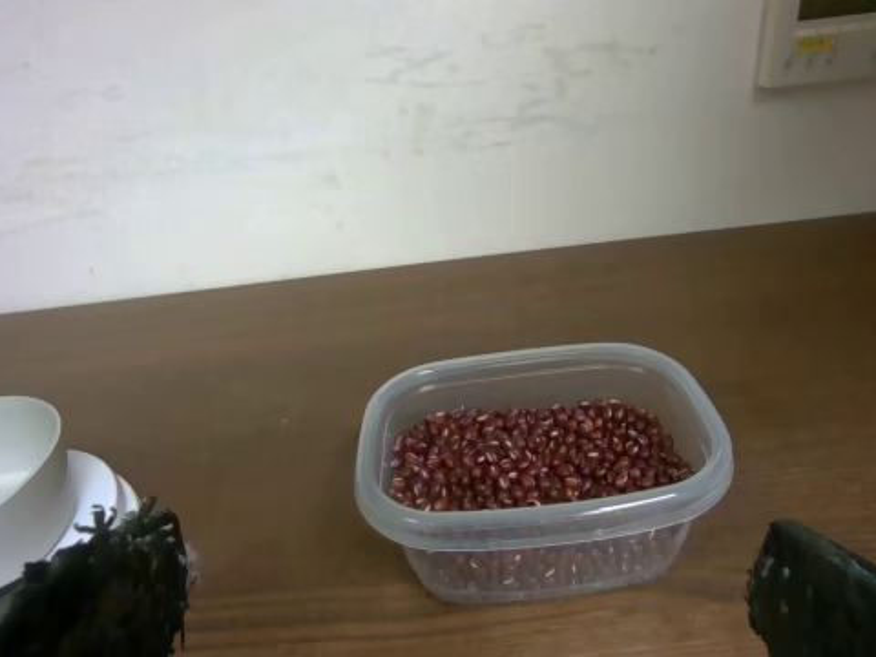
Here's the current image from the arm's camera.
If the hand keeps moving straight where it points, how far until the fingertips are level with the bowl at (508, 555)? Around 110mm forward.
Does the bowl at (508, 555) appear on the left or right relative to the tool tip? Right, I think.
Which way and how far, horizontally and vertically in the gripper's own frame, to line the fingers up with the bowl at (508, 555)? Move the gripper 12mm right and 114mm down.
